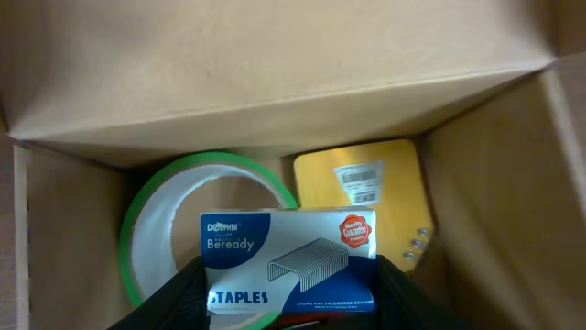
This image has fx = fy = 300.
- Pixel (513, 89) further away than the tape roll at (152, 228)?
1) Yes
2) No
- 2) No
- Length of the straight line joining the tape roll at (152, 228) and the cardboard box at (276, 82)?
1) 6 cm
2) 11 cm
- 2) 11 cm
- Depth estimate for the cardboard box at (276, 82), please.
1) 10 cm
2) 22 cm
- 1) 10 cm
